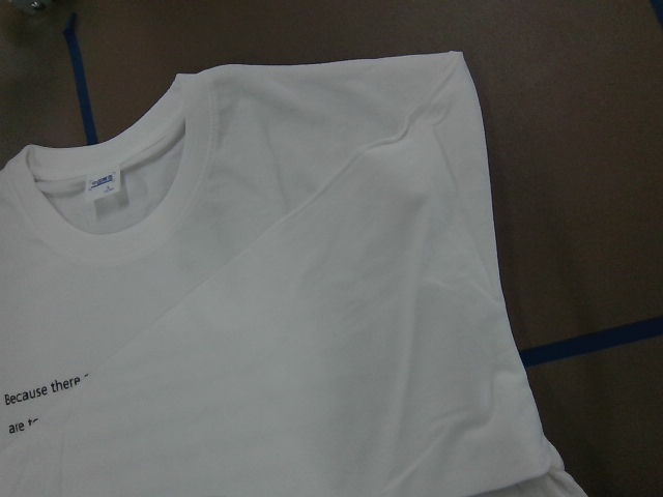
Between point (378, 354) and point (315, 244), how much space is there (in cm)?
8.3

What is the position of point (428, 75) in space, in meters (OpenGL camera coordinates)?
(0.062, 0.112, -0.312)

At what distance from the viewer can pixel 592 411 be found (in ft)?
0.883

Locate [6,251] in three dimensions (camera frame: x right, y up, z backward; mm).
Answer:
(-275, -4, -403)

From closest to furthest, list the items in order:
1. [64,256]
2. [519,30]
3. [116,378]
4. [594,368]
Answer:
[594,368] < [519,30] < [116,378] < [64,256]

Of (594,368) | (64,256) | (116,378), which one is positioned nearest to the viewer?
(594,368)

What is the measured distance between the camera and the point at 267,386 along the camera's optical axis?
1.056 ft

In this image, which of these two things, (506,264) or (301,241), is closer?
(506,264)

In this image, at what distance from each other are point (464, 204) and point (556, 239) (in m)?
0.057

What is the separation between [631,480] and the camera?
0.855ft

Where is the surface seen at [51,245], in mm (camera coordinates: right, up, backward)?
(-229, 1, -390)

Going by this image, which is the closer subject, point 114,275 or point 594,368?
point 594,368

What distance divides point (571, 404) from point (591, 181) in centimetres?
12.9

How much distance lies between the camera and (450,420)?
286 millimetres

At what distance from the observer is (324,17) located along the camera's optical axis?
339 millimetres

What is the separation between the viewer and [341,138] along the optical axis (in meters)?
0.325

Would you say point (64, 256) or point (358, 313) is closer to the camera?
point (358, 313)

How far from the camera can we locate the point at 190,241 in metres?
0.353

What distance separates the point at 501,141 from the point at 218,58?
21.6 centimetres

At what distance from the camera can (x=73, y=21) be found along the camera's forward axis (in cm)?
40.4

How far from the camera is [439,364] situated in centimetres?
29.0

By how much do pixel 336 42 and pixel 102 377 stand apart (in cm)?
30.1

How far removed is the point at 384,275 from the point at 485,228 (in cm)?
6.8
